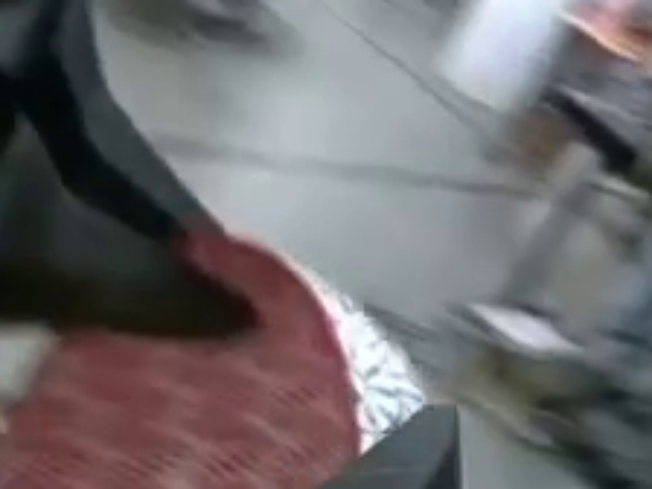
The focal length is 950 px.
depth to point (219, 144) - 11 ft
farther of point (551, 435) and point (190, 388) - point (551, 435)
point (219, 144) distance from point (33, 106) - 11 ft
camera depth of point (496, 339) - 10 ft
